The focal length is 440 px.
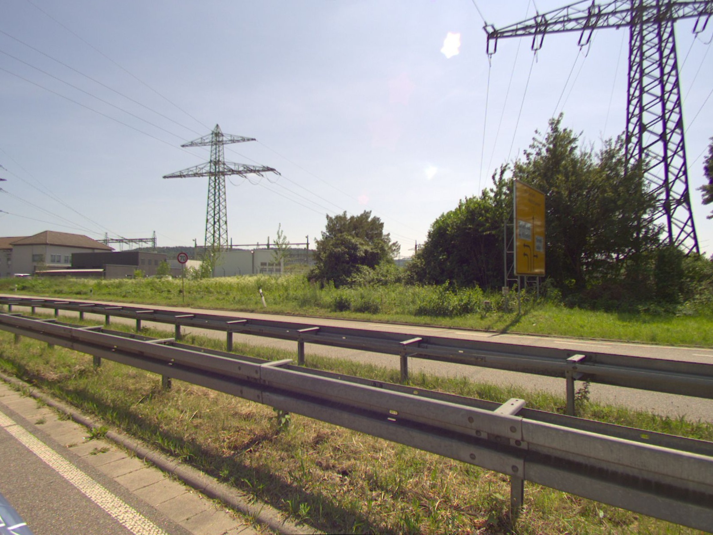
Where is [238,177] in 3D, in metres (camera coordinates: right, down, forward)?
(-17.77, -13.07, 65.65)

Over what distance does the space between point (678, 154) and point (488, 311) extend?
1839cm

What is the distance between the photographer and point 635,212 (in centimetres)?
2087

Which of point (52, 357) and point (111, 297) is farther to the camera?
point (111, 297)

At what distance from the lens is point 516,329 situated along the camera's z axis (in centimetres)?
1489

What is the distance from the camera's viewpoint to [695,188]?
25480 mm

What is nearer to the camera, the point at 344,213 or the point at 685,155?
the point at 685,155

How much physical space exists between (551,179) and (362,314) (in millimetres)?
11724

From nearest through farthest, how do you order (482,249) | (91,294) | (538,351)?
(538,351)
(482,249)
(91,294)

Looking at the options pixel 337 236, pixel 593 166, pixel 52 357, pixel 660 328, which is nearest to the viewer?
pixel 52 357

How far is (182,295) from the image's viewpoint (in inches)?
1273

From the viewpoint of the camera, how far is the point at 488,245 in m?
27.3

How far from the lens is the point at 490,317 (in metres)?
16.7

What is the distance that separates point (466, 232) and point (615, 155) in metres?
7.83

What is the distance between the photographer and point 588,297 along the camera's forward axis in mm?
20781

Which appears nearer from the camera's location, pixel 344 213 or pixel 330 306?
pixel 330 306

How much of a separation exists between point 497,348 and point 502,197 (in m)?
15.7

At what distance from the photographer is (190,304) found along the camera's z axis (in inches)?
1104

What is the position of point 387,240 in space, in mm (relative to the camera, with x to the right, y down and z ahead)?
(2482, -2072, 35673)

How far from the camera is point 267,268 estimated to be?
43968mm

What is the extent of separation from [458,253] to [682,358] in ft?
55.4

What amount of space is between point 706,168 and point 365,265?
19397 millimetres

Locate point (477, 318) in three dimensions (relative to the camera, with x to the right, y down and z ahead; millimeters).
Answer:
(4458, 1828, 16718)
